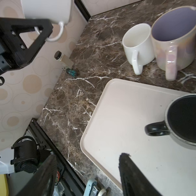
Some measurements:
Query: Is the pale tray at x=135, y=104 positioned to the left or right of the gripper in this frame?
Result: right
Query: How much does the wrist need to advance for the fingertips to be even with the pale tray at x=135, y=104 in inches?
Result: 8.8
